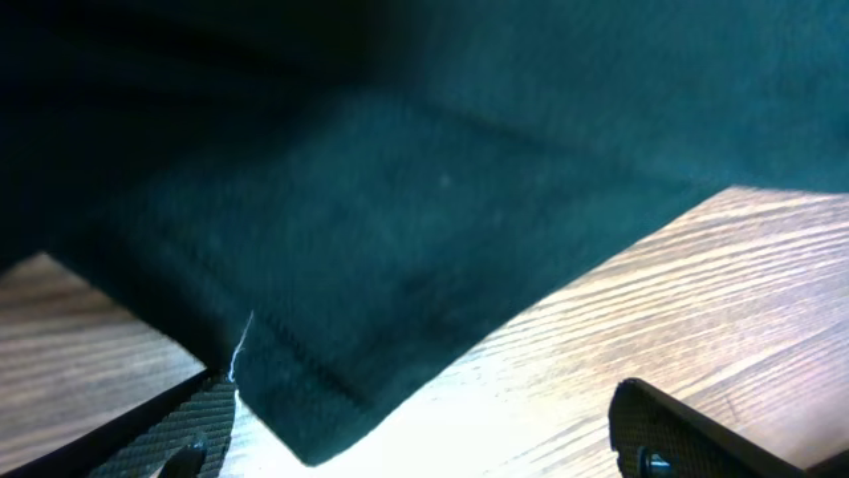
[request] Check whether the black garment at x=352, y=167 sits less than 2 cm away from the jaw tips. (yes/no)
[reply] No.
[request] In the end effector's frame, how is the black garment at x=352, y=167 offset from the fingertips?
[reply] Left by 1.5 cm, up by 4.4 cm, forward by 2.2 cm.
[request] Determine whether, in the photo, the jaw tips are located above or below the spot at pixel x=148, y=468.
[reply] Above.
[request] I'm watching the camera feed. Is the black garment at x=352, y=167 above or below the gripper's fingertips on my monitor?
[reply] Above.
